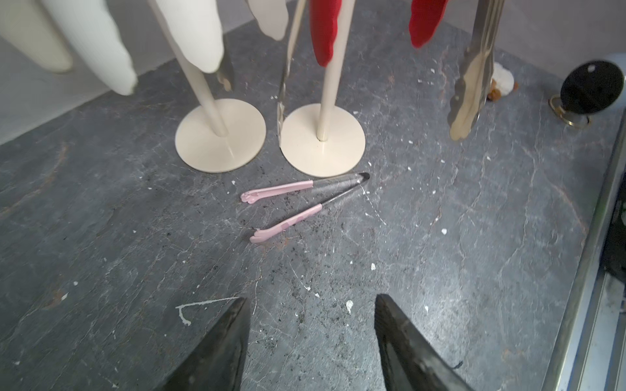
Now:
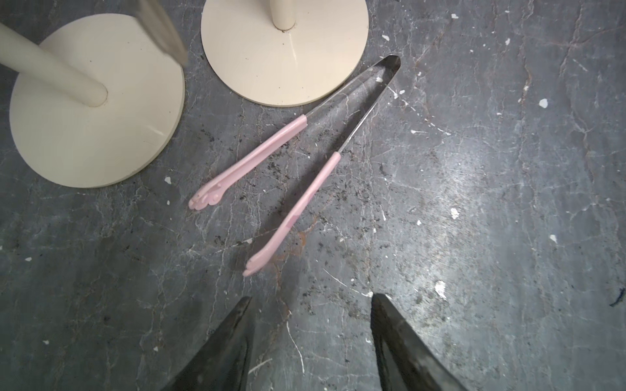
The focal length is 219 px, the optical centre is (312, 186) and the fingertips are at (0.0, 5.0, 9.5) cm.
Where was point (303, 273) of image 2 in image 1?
[277, 259]
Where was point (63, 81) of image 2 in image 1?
[214, 119]
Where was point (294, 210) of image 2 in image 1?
[287, 220]
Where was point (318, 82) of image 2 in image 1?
[327, 170]
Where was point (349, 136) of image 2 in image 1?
[330, 199]
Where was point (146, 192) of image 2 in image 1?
[220, 183]
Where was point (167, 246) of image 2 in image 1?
[216, 213]
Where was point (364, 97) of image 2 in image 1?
[347, 186]
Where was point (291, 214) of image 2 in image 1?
[285, 221]
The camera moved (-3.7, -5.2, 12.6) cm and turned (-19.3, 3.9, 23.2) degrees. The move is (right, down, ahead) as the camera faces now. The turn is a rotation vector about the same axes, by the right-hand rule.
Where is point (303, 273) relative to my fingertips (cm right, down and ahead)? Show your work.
Same point in image 1: (277, 259)
Lens distortion: small
With the camera's turn undone = (277, 259) rotated by (19.3, -3.9, -23.2) degrees = (280, 195)
Shift in y = 195 - 273 = -78 px
Pixels from centre = 195 - 186 = 9 px
Depth = (focal length × move down - pixels from centre × move ahead) / shift = (219 × (-5.2) - 9 × 12.6) / (-78) = (-1138.8 - 113.4) / (-78) = -1252.2 / (-78) = 16.1 cm
Right of the camera ≈ -0.7 cm
Down from the camera ≈ 5.9 cm
From the fingertips = (right, down, depth) - fingertips = (-0.7, 5.9, 16.1) - (0.0, 5.0, 9.5) = (-0.7, 0.9, 6.6) cm
Between the fingers? no
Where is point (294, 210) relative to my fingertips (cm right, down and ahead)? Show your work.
Same point in image 1: (287, 220)
Lens distortion: small
With the camera's turn undone = (287, 220) rotated by (19.3, -3.9, -23.2) degrees = (273, 158)
Shift in y = 158 - 210 = -52 px
Pixels from centre = 158 - 186 = -28 px
Depth = (focal length × move down - pixels from centre × move ahead) / shift = (219 × (-5.2) - (-28) × 12.6) / (-52) = (-1138.8 - (-352.8)) / (-52) = -786 / (-52) = 15.1 cm
Right of the camera ≈ -1.3 cm
Down from the camera ≈ 1.5 cm
From the fingertips = (right, down, depth) - fingertips = (-1.3, 1.5, 15.1) - (0.0, 5.0, 9.5) = (-1.3, -3.5, 5.6) cm
Between the fingers? no
